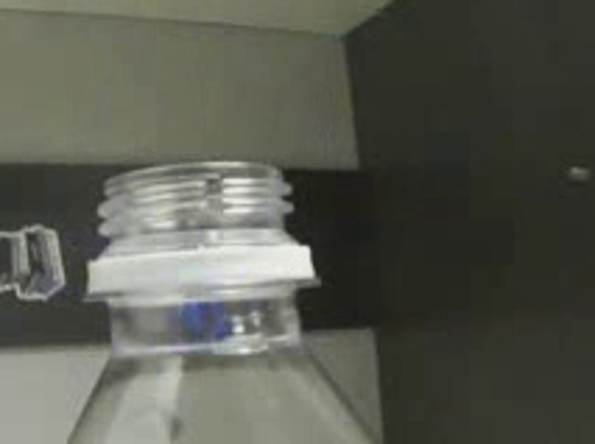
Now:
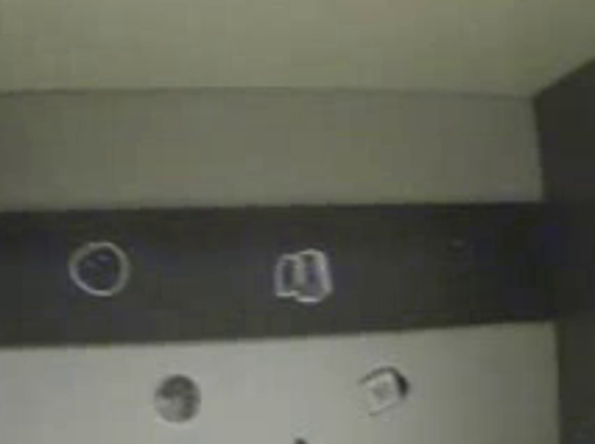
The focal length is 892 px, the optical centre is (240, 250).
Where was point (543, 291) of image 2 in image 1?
[358, 289]
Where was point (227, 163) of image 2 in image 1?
out of view
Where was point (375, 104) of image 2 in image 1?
[134, 32]
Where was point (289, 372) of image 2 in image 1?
[5, 398]
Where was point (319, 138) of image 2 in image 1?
[54, 73]
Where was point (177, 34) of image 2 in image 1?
out of view
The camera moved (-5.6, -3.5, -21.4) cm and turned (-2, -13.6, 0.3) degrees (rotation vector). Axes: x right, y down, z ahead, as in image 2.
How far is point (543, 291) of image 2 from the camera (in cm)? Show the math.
Match in image 1: (358, 289)
Lens distortion: too large to triangulate
Depth by eye ≈ 78.2 cm
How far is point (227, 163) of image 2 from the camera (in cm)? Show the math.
Match in image 1: out of view, so can't triangulate
Depth by eye ≈ 74.5 cm
